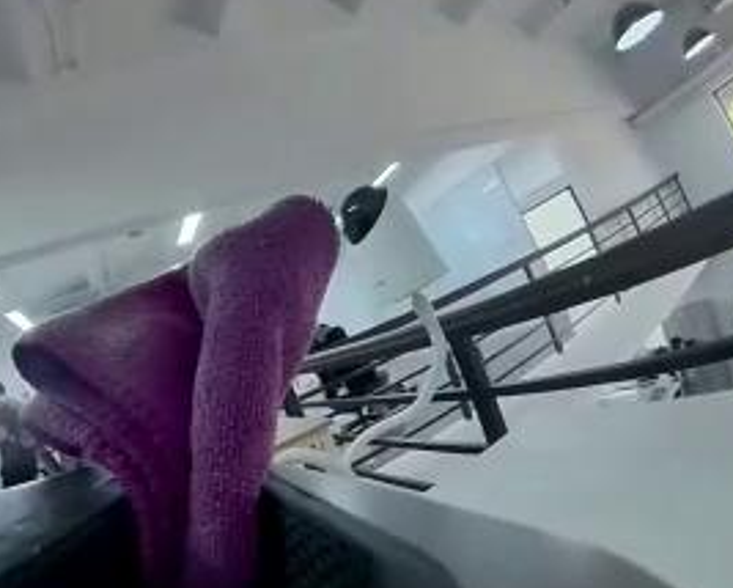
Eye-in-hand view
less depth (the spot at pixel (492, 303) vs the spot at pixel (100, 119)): spot at pixel (492, 303)
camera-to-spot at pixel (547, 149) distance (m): 5.6
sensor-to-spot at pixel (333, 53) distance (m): 3.7
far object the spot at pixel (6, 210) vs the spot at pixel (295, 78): spot at pixel (295, 78)
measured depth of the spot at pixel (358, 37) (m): 3.9
